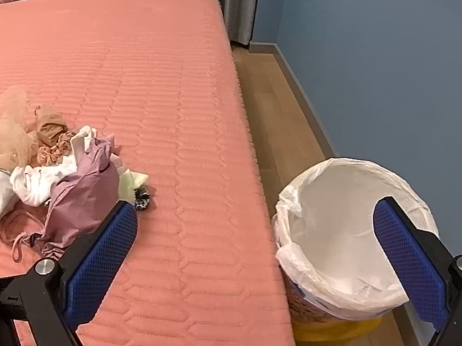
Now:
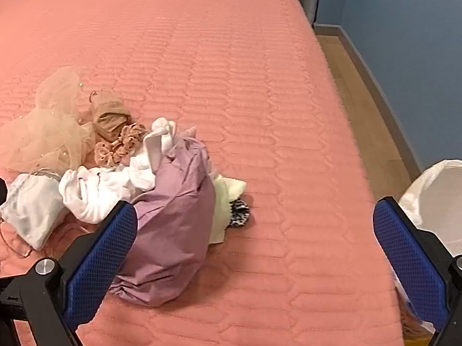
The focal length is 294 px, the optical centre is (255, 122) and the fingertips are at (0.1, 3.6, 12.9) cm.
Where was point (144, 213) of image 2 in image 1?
[63, 190]
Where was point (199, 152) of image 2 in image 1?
[104, 146]
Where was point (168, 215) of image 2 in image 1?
[80, 190]
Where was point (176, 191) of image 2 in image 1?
[85, 173]
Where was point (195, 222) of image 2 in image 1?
[100, 195]
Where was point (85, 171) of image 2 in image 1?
[30, 169]
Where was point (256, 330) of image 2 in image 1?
[153, 293]
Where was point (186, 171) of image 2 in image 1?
[93, 158]
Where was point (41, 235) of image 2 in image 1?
out of view
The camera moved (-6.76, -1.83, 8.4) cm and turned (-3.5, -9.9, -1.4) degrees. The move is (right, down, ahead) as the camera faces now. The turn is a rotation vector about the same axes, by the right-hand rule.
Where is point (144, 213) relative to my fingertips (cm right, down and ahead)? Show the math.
In image 1: (63, 190)
Lens distortion: too large to triangulate
Depth ≈ 19.0 cm
Right of the camera ≈ -7.9 cm
Down from the camera ≈ 6.4 cm
From the fingertips = (right, down, depth) - fingertips = (-7.9, 6.4, 19.0) - (0.1, 3.6, 12.9) = (-8.0, 2.8, 6.1) cm
Would closing now pinch that exact spot? no
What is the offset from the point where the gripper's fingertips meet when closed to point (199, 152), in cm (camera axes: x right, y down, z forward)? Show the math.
In image 1: (104, 146)
Lens distortion: too large to triangulate
Depth ≈ 22.0 cm
Right of the camera = (x - centre x) * depth / focal length = (199 - 255) * 22.0 / 294 = -4.2 cm
Down from the camera = (y - centre y) * depth / focal length = (152 - 122) * 22.0 / 294 = 2.2 cm
From the fingertips = (right, down, depth) - fingertips = (-4.2, 2.2, 22.0) - (0.1, 3.6, 12.9) = (-4.3, -1.4, 9.1) cm
Would closing now pinch that exact spot? no
